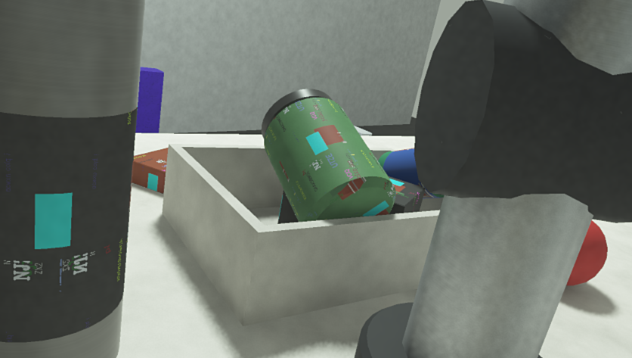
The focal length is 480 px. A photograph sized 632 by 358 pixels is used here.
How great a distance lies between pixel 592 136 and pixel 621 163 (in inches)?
0.83

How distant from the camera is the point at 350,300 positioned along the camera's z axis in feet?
1.319

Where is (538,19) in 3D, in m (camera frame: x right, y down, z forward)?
(0.099, -0.071, 0.214)

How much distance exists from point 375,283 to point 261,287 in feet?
0.373

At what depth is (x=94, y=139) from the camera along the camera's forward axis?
0.224 metres

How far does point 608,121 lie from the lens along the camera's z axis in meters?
0.207

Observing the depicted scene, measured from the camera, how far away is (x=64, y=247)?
23.1cm

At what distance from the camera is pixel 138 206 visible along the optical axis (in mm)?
505

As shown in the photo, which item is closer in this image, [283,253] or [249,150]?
[283,253]

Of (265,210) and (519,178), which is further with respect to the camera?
(265,210)

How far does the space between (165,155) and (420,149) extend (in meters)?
0.400

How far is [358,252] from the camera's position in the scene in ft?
1.267

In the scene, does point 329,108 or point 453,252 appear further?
point 329,108

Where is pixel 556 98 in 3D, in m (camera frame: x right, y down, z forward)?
(0.102, -0.034, 0.204)

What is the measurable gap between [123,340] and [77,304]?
7.6 centimetres

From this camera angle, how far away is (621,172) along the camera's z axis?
21.6cm

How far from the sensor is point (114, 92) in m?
0.225
